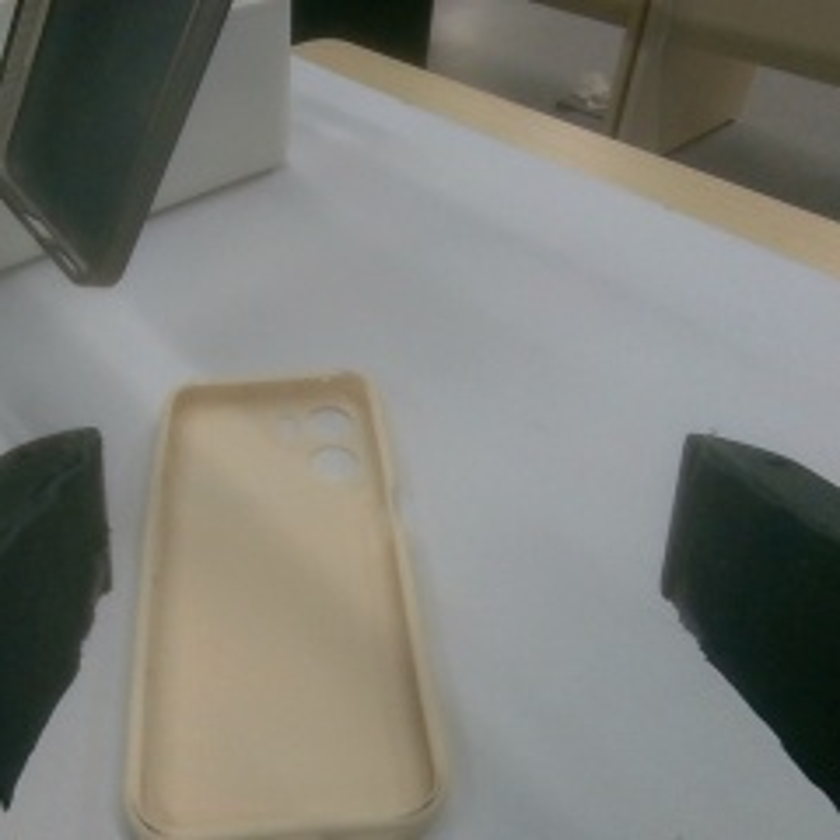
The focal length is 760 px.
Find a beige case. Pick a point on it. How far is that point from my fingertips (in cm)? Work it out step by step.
Where the fingertips would meet: pixel (377, 463), depth ≈ 11.2 cm
Beige case: pixel (285, 733), depth ≈ 20.4 cm
Ahead = object depth - fingertip depth = 20.4 - 11.2 = 9.2 cm
Right of the fingertips ≈ -1.8 cm
Down from the fingertips ≈ 7.8 cm
Distance = √(ahead² + right² + down²) = √(9.2² + (-1.8)² + 7.8²) = 12.2 cm
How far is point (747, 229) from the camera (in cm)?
42.8
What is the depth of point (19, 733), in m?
0.07
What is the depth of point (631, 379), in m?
0.31
